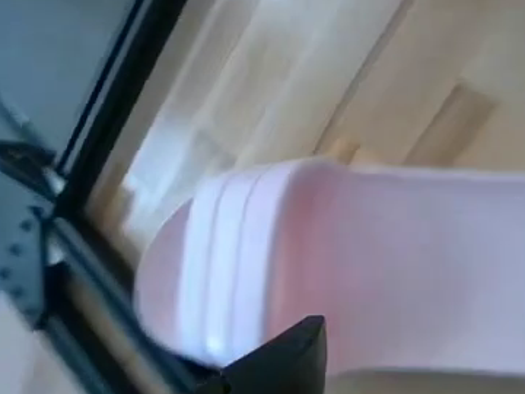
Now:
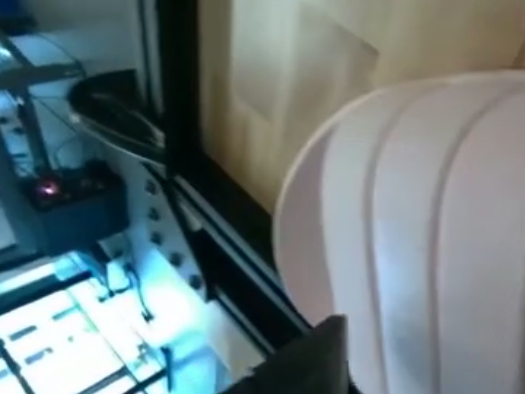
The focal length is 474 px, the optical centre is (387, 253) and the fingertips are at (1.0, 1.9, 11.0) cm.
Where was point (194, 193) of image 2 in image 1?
[70, 230]
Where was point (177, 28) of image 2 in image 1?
[104, 126]
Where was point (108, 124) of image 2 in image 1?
[16, 165]
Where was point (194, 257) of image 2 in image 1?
[43, 285]
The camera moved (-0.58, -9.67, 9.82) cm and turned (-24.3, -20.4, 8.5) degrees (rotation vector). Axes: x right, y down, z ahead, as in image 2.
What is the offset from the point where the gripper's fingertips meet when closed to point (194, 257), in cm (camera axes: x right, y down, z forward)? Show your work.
In image 1: (43, 285)
Lens distortion: small
With the camera's turn undone = (43, 285) rotated by (24.3, 20.4, -8.5) degrees = (241, 121)
Shift in y = 121 - 257 = -136 px
Pixels from centre = 121 - 253 = -132 px
Depth = (focal length * move down - pixels from centre * move ahead) / shift = (474 * (-9.67) - (-132) * 9.82) / (-136) = (-4583.58 - (-1296.24)) / (-136) = -3287.34 / (-136) = 24.2 cm
Right of the camera = (x - centre x) * depth / focal length = (194 - 387) * 24.2 / 474 = -9.9 cm
Down from the camera = (y - centre y) * depth / focal length = (257 - 253) * 24.2 / 474 = 0.2 cm
Offset = (right, down, depth) - fingertips = (-9.9, 0.2, 24.2) - (1.0, 1.9, 11.0) = (-10.9, -1.7, 13.2) cm
Is that point where the fingertips would close? no
